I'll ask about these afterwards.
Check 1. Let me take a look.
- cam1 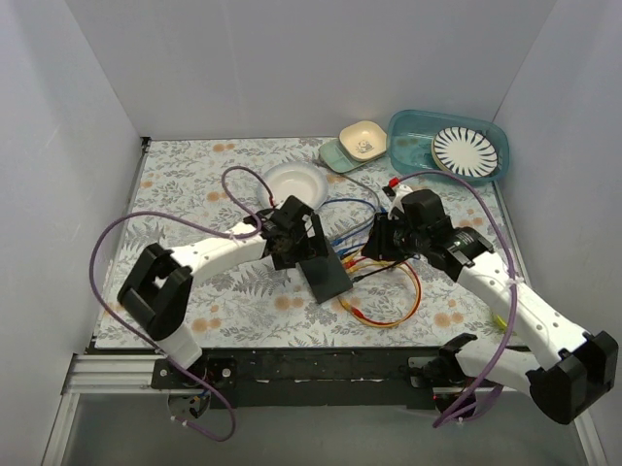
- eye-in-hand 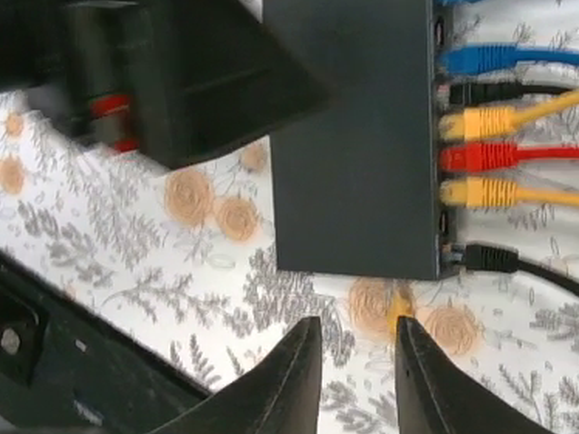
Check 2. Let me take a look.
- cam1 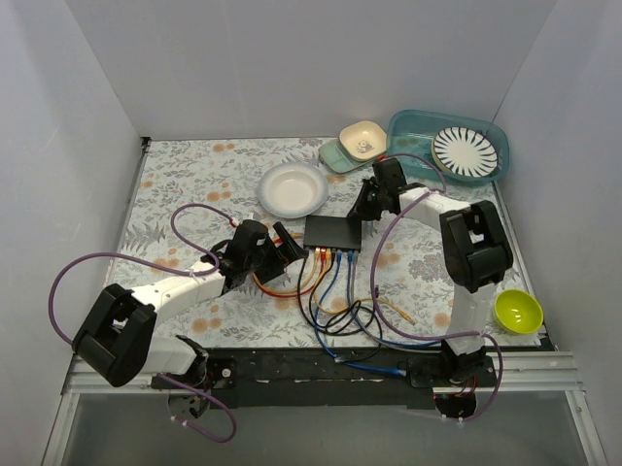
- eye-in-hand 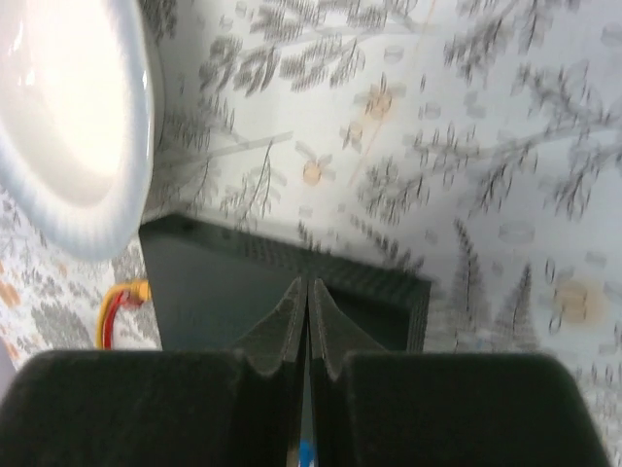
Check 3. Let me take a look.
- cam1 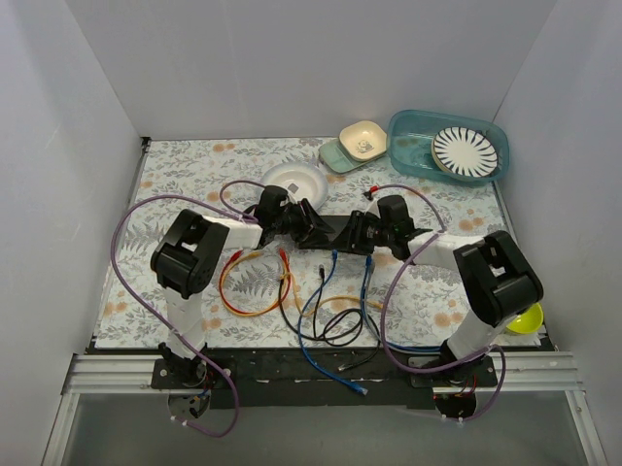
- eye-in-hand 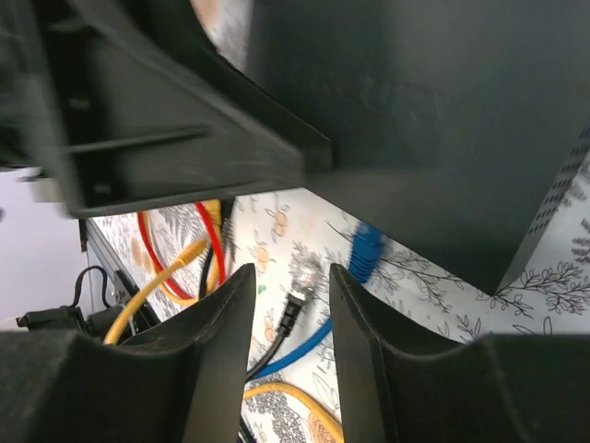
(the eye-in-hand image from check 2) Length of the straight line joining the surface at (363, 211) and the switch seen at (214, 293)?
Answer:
Roughly 0.089 m.
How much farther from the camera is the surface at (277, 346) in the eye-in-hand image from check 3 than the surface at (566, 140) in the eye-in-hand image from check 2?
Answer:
0.120 m.
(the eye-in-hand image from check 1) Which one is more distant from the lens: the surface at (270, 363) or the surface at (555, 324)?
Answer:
The surface at (555, 324).
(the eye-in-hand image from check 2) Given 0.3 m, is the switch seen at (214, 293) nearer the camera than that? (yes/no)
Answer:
Yes.
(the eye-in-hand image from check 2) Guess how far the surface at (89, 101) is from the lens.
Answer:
Roughly 0.218 m.
